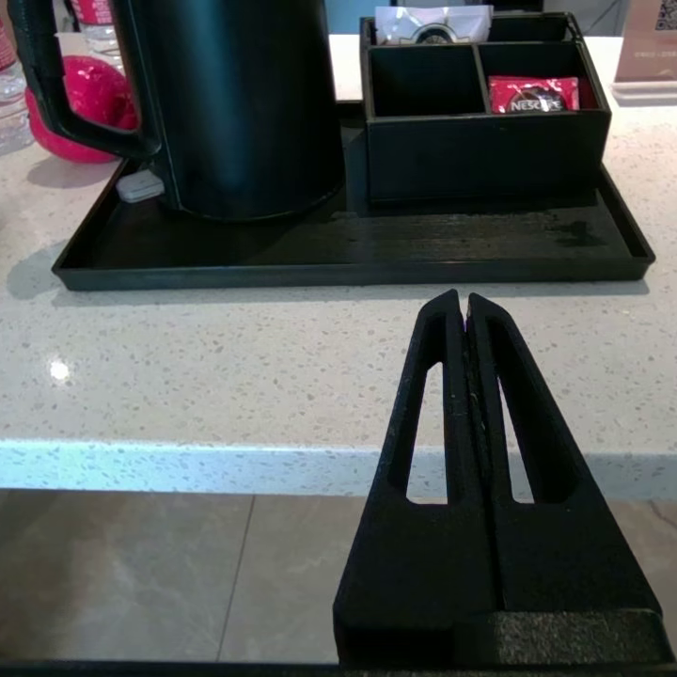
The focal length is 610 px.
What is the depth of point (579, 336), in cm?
34.1
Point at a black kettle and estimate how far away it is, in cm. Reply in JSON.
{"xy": [224, 57], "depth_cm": 34.5}
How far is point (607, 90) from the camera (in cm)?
58.1
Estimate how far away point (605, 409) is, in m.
0.304
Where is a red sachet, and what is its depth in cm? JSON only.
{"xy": [520, 95], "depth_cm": 45.0}
